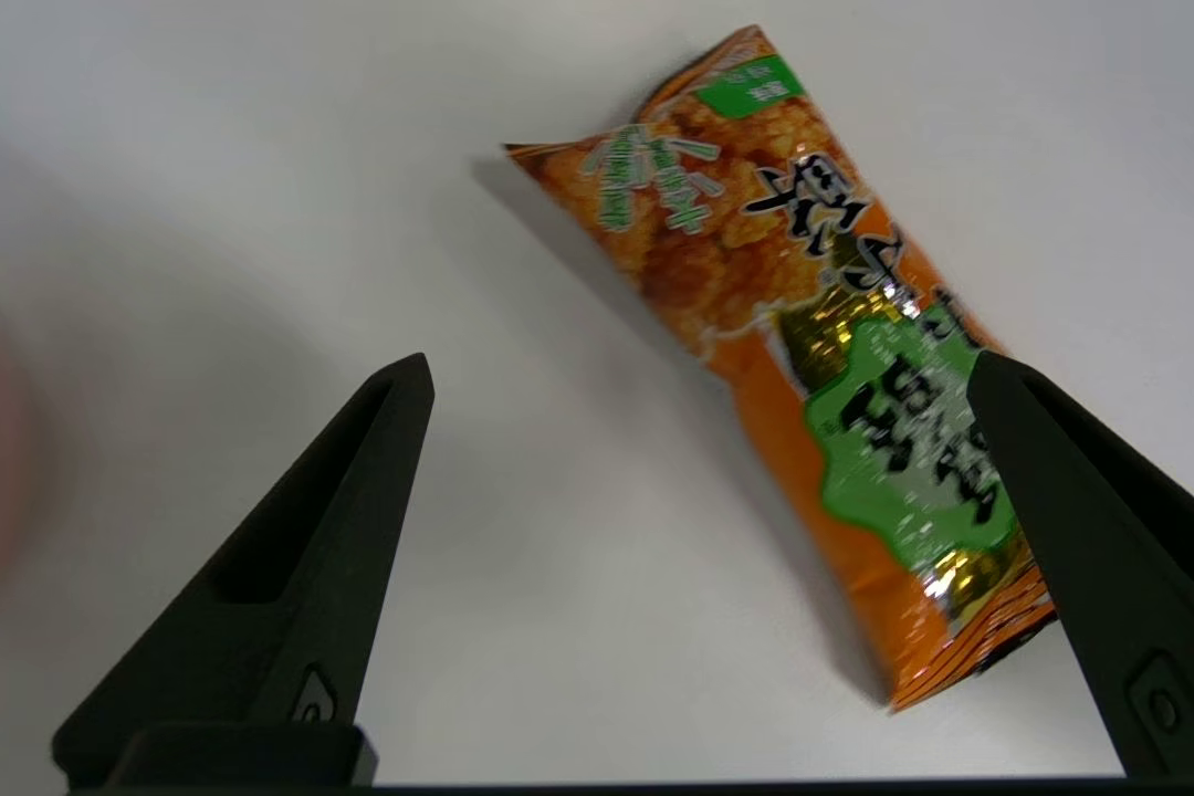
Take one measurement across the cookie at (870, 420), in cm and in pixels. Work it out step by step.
Actual size: about 20.0 cm
Edges: (645, 99), (1025, 641)
Size in pixels = sqrt((1025 - 645)^2 + (641 - 99)^2) = 662 px
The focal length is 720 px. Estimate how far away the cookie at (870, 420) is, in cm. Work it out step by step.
Depth = focal length * actual size / size in pixels = 720 * 20.0 / 662 = 21.8 cm
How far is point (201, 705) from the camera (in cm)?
6.3
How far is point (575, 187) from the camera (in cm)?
21.6
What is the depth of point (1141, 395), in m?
0.259
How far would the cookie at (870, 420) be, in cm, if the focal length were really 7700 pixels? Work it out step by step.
Depth = focal length * actual size / size in pixels = 7700 * 20.0 / 662 = 232.6 cm
